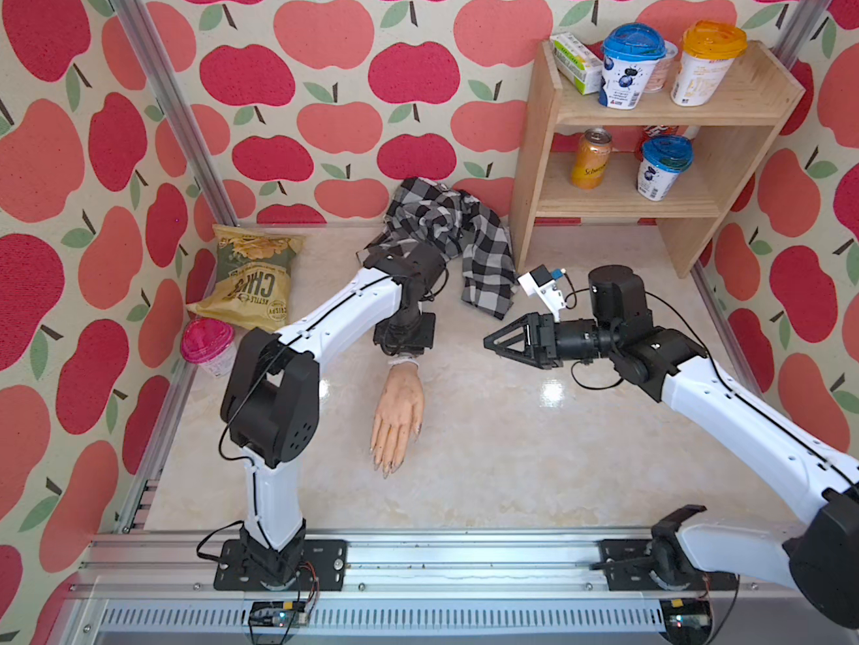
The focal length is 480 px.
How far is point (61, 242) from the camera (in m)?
0.699
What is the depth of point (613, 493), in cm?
82.9
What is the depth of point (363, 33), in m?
0.905
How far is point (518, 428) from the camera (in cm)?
90.5
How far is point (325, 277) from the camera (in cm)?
113.3
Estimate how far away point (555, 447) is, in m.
0.885
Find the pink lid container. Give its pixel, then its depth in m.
(202, 338), 0.907 m
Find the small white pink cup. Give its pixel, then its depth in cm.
(657, 84), 84.0 cm
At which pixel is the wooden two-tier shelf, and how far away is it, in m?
(575, 157), 0.966 m
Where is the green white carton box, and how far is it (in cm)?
(577, 64), 83.4 cm
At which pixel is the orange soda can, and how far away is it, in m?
(593, 153), 0.931 m
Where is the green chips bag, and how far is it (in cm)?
(252, 286), 101.6 cm
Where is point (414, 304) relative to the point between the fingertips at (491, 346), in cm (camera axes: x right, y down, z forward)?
-11.6, -6.6, -3.4
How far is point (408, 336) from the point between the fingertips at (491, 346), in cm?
14.2
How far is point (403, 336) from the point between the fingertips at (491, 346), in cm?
14.7
